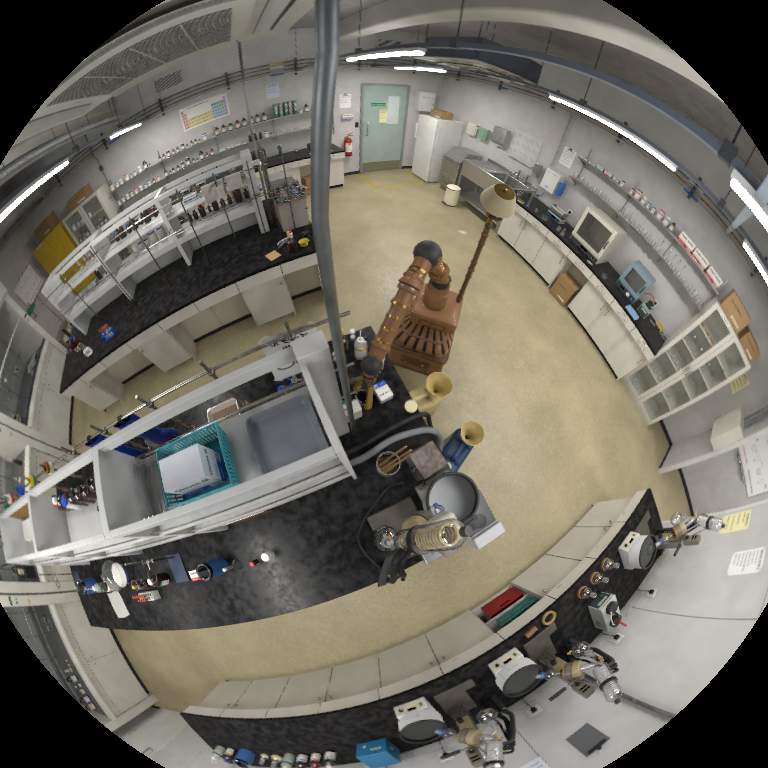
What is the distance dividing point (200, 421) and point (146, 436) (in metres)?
0.642

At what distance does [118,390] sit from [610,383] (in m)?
6.134

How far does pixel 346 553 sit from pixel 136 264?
2.878m

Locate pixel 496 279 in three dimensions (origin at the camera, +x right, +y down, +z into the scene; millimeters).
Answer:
(1482, -1376, 3111)

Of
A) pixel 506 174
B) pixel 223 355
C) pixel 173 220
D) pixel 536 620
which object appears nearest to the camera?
pixel 536 620

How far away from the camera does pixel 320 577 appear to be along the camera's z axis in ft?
3.465

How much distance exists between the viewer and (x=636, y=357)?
2169 mm

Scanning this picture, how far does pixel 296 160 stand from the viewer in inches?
122.34

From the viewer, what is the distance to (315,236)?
327 mm

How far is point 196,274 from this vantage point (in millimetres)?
1859

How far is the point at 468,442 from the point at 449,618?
154.7cm

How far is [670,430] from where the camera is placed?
7.240 feet

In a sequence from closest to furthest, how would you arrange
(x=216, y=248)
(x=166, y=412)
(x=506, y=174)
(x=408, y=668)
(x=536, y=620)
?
(x=166, y=412) < (x=536, y=620) < (x=408, y=668) < (x=216, y=248) < (x=506, y=174)

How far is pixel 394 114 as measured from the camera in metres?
3.286

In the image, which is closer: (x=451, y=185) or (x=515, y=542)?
(x=515, y=542)

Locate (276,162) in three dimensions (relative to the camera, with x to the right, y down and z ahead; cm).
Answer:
(-177.0, -364.7, 306.0)

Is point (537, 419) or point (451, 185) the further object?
point (451, 185)

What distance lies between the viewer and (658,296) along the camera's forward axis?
1944 mm

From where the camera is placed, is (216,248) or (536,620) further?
(216,248)

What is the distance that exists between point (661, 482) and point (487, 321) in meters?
3.416

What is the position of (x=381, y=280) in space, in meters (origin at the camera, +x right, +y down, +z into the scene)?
(-0.029, -1.203, 2.938)

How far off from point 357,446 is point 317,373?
709mm

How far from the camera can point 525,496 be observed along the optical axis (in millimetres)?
2013
